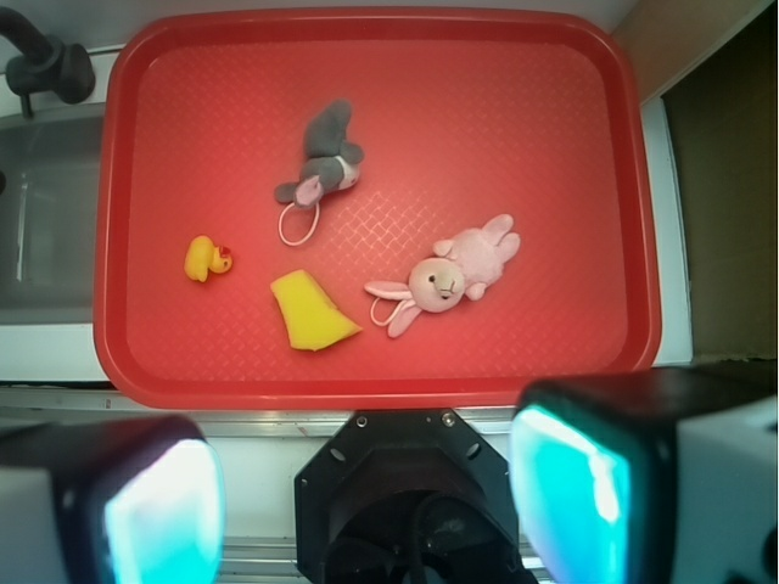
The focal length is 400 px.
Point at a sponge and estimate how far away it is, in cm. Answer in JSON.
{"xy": [310, 310], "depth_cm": 26.1}
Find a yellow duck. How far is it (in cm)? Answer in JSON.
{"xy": [207, 258], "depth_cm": 26.8}
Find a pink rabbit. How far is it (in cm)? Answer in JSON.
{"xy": [452, 273], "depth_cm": 25.6}
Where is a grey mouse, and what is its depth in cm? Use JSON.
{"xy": [324, 159], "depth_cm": 26.0}
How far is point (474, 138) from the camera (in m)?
0.30
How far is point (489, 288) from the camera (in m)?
0.29
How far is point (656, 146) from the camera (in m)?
0.30
